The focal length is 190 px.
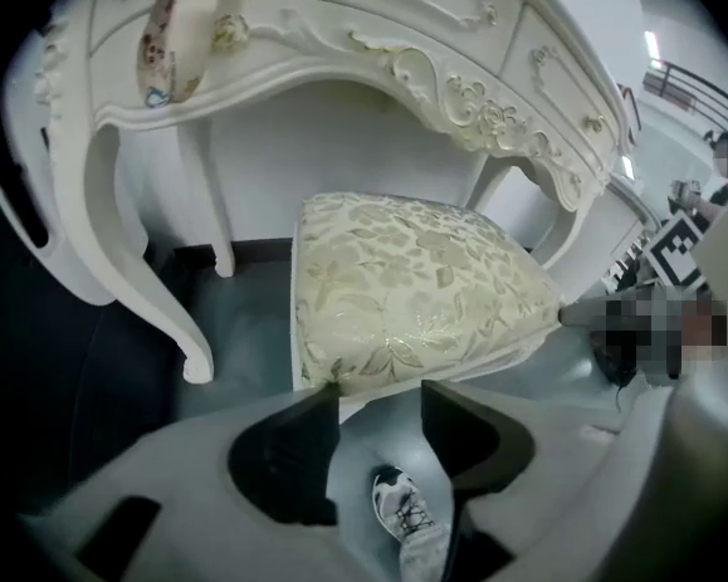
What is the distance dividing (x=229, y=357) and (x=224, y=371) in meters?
0.042

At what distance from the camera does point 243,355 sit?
18.68 inches

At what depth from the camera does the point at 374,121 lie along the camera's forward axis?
0.438 meters

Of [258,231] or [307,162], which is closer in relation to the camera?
[307,162]

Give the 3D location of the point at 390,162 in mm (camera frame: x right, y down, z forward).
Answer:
(82, -418, 550)

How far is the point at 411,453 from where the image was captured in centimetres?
37.6

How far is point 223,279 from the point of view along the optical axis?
626mm

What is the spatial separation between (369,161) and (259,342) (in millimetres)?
642

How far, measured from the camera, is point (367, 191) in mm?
618

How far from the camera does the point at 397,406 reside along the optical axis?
17.89 inches

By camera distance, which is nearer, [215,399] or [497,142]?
[497,142]

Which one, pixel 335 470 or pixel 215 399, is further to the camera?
pixel 215 399

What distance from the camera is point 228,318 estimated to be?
0.535m

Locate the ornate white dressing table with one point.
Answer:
(345, 50)

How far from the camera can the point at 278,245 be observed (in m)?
0.689

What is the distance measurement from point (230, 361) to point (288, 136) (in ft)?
2.095

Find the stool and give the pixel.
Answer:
[414,291]

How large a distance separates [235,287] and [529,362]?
119.2 centimetres

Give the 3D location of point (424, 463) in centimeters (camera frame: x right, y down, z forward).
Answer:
(14.6, 42.9, 36.0)
